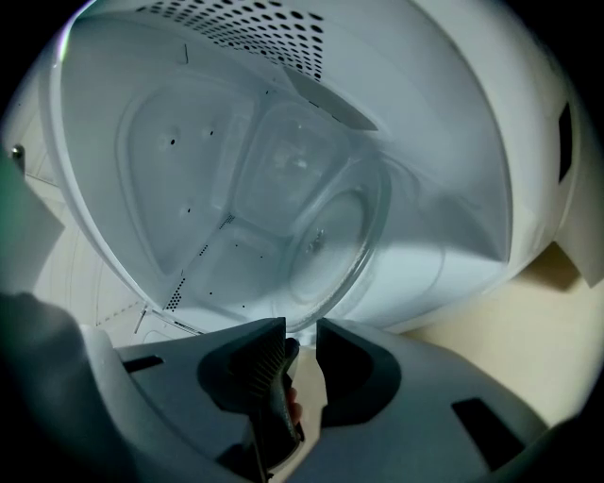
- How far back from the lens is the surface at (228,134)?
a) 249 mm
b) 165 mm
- b) 165 mm
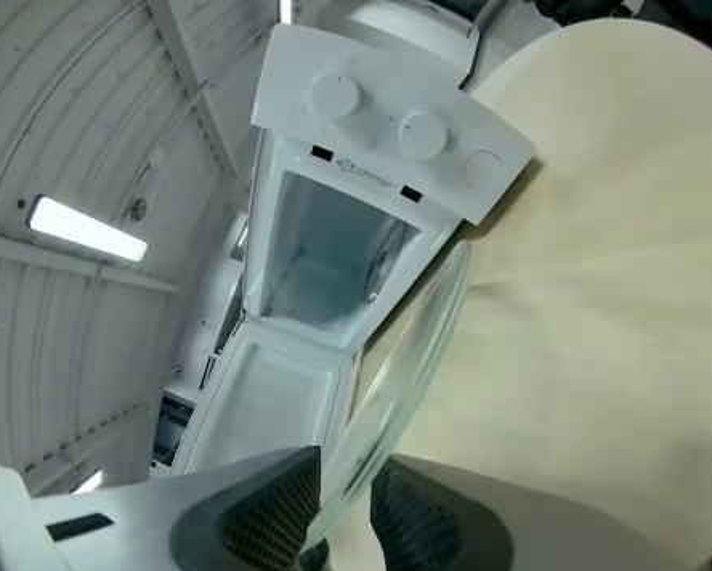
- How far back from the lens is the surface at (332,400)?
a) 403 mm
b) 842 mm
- a) 403 mm
